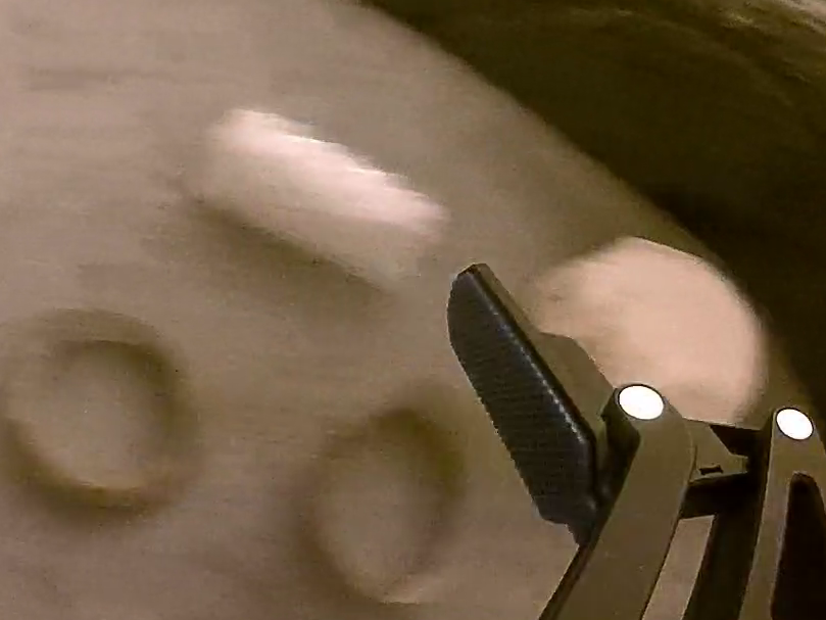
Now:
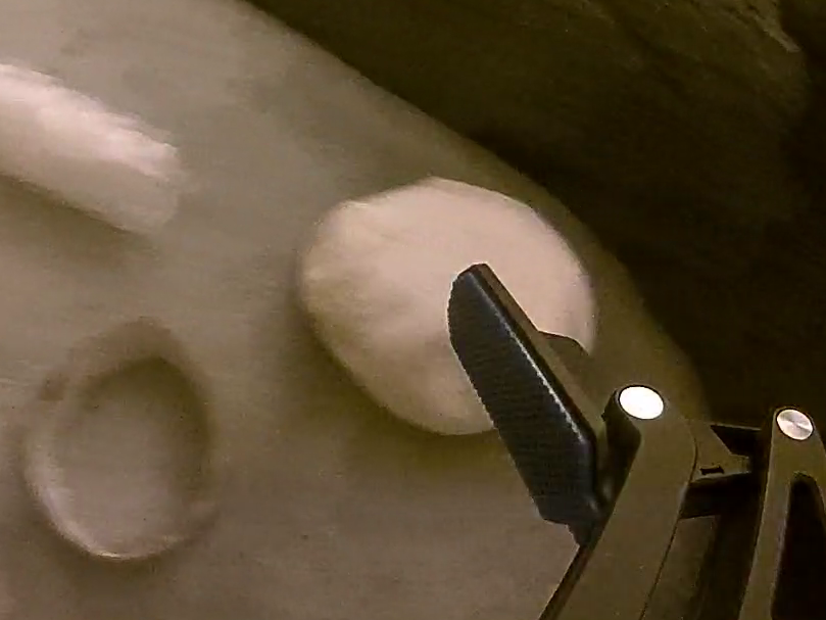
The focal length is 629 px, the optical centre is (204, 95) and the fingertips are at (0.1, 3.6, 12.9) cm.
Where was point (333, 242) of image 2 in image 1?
[580, 300]
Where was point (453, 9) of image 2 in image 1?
[657, 83]
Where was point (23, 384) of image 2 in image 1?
[286, 441]
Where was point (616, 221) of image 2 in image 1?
[772, 282]
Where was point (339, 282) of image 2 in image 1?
[593, 339]
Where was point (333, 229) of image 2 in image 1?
[576, 287]
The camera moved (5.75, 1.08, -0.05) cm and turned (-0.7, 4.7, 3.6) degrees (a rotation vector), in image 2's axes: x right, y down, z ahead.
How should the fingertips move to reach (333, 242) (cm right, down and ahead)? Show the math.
Same point in image 1: (580, 300)
Lens distortion: too large to triangulate
Depth ≈ 14.3 cm
Right of the camera ≈ 3.0 cm
Down from the camera ≈ 3.5 cm
From the fingertips = (right, down, depth) - fingertips = (3.0, 3.5, 14.3) - (0.1, 3.6, 12.9) = (2.9, -0.1, 1.4) cm
Between the fingers? maybe
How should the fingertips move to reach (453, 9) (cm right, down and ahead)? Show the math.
Same point in image 1: (657, 83)
Lens distortion: too large to triangulate
Depth ≈ 17.6 cm
Right of the camera ≈ 7.4 cm
Down from the camera ≈ -2.5 cm
From the fingertips = (right, down, depth) - fingertips = (7.4, -2.5, 17.6) - (0.1, 3.6, 12.9) = (7.3, -6.1, 4.7) cm
Between the fingers? no
